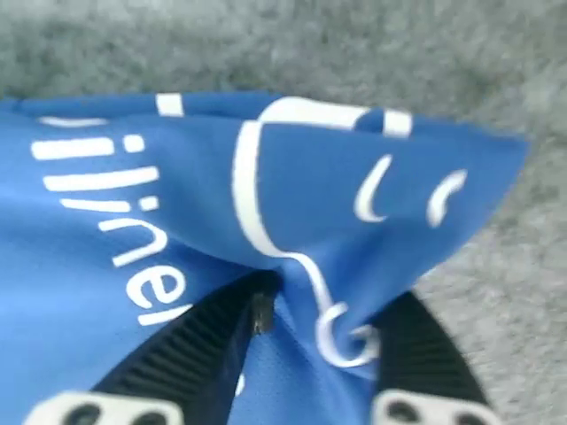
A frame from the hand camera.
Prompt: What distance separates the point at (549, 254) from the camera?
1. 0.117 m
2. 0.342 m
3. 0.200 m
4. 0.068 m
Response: 1

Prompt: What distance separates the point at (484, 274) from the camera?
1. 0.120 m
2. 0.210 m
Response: 1

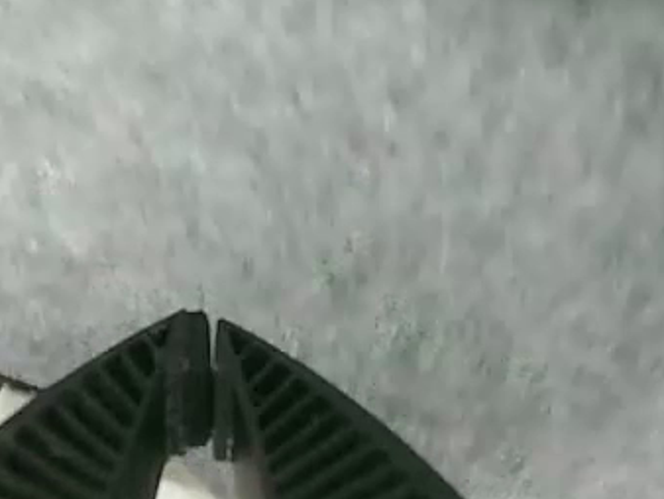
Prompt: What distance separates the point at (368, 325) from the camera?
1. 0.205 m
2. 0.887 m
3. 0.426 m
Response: 1

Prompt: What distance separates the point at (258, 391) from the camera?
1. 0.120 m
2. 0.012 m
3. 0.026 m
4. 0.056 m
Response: 1

